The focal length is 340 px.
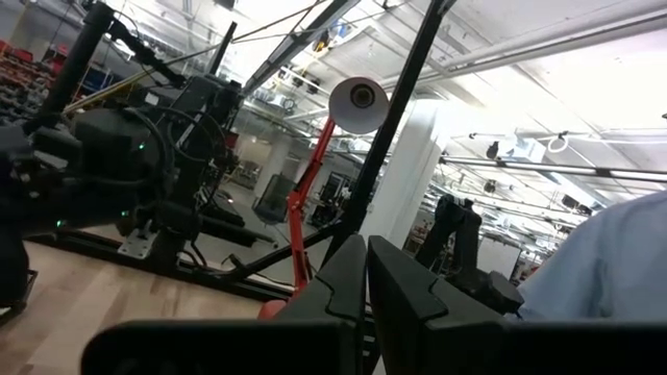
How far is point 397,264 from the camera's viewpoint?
0.269 feet

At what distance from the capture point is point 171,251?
866 millimetres

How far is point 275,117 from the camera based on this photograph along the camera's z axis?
557.0 centimetres

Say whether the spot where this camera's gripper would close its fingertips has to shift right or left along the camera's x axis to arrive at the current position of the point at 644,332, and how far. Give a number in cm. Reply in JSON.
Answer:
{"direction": "right", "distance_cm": 2.2}

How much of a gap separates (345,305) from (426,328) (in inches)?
0.58

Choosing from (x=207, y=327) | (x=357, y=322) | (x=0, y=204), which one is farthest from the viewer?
(x=0, y=204)

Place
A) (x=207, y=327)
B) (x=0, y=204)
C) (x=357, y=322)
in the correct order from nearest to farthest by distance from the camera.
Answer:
(x=207, y=327)
(x=357, y=322)
(x=0, y=204)

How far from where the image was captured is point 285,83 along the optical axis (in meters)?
5.592

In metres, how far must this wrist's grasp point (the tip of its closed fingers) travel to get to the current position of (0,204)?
0.298

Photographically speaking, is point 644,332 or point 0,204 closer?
point 644,332

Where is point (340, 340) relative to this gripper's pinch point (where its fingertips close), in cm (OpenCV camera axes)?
(-1.0, -0.4, -7.5)

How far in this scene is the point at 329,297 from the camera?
0.065 metres

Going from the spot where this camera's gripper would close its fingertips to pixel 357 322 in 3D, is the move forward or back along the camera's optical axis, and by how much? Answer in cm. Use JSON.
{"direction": "back", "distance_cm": 5.0}

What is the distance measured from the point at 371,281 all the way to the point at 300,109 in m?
5.719

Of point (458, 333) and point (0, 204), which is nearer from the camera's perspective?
point (458, 333)

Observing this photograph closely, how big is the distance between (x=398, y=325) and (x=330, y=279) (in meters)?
0.017

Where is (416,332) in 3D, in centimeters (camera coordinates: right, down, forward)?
(1.5, 2.6, 6.1)

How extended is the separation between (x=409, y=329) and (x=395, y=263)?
0.066ft

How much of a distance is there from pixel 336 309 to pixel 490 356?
0.028m

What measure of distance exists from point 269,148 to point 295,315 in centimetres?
556.0

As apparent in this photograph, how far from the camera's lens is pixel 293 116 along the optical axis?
18.368 feet

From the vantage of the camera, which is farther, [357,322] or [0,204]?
[0,204]

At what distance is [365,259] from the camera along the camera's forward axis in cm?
8.8

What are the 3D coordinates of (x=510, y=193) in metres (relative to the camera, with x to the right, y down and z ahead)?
(2.831, 0.032, 5.481)

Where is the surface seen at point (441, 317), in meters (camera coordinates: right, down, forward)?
(0.018, 0.022, 0.058)

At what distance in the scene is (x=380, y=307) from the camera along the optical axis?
8.7cm

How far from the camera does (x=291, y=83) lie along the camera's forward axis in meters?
5.593
